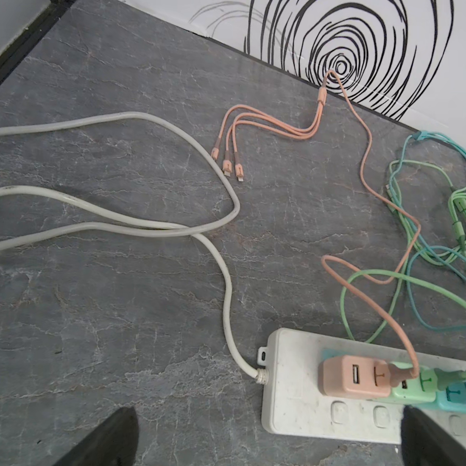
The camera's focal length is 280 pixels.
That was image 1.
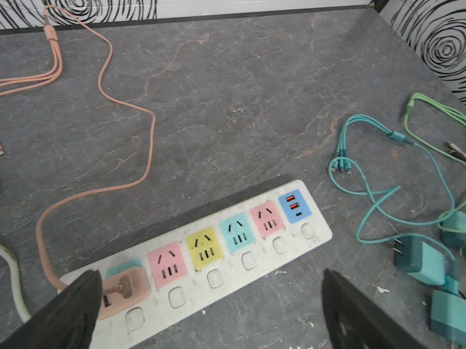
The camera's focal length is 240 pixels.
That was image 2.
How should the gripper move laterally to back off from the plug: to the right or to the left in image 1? left
